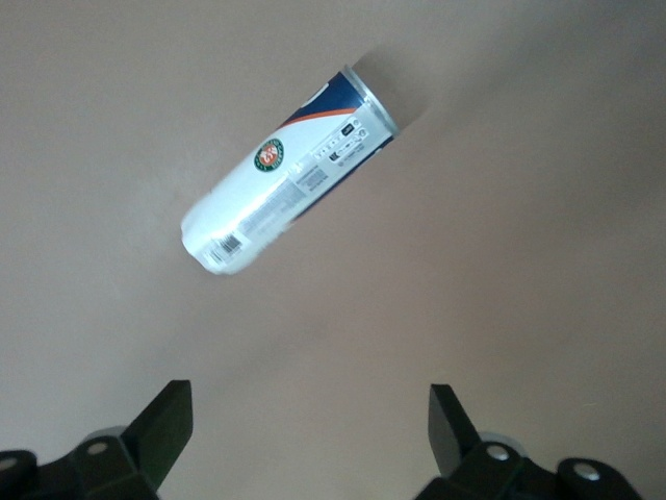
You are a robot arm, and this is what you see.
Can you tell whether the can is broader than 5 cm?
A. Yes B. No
A
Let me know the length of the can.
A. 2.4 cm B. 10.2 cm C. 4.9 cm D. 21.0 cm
D
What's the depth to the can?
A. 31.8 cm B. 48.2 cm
A
